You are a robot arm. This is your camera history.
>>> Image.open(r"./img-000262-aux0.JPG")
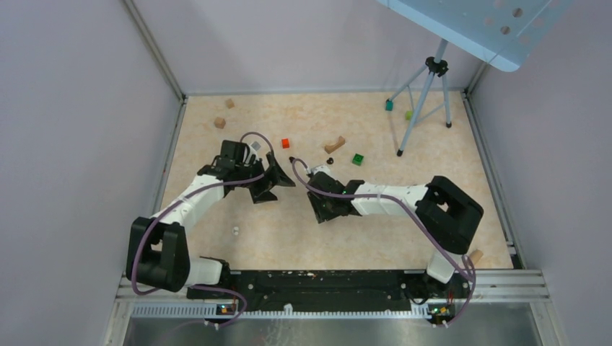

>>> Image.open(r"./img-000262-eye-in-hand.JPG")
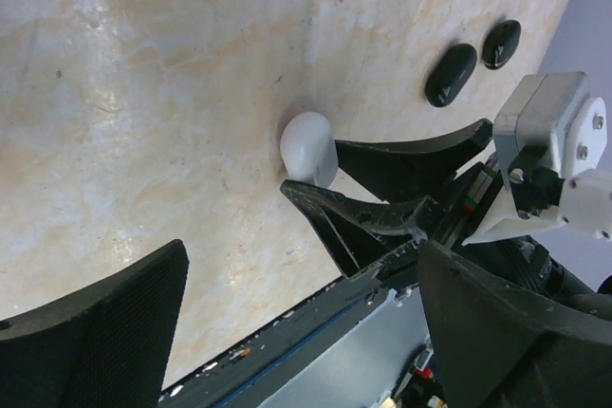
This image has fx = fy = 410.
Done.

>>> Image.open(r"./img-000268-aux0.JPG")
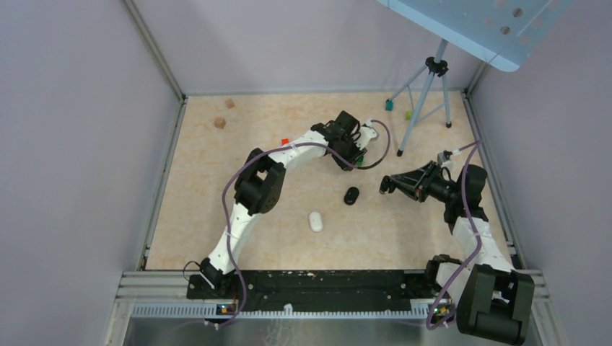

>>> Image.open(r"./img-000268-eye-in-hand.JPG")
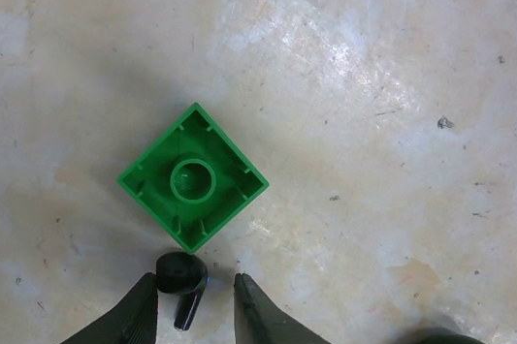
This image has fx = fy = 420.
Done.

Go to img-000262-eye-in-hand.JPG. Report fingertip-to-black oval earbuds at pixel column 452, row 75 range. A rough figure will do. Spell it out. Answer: Thirty centimetres.
